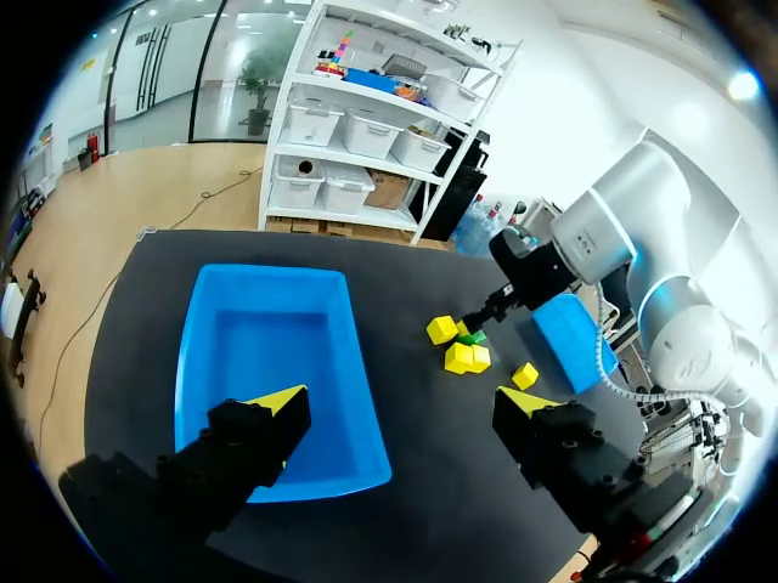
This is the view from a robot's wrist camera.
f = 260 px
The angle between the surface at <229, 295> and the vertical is 3°.
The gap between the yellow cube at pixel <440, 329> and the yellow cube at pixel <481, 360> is 3.1 cm.
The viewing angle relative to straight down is 48°.
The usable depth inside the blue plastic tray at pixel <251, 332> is 6.7 cm.
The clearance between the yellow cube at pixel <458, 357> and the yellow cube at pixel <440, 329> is 1.4 cm.
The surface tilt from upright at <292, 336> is 89°.
